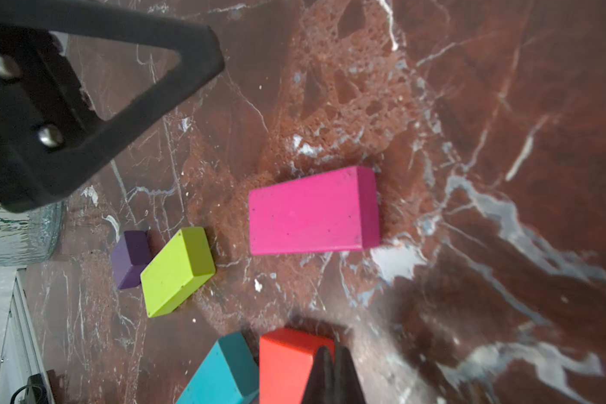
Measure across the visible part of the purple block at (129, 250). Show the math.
Physical span ≈ 4.0 cm
Opposite edges: (126, 231), (136, 285)
Span in the image = sqrt((136 - 126)^2 + (285 - 231)^2) = 55 px
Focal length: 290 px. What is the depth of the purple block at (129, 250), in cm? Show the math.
Depth = focal length * physical span / span in the image = 290 * 4.0 / 55 = 21.1 cm
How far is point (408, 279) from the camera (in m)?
0.107
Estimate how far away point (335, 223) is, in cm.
11.0
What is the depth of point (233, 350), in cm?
14.8
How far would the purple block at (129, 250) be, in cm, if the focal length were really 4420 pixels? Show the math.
Depth = focal length * physical span / span in the image = 4420 * 4.0 / 55 = 321.5 cm
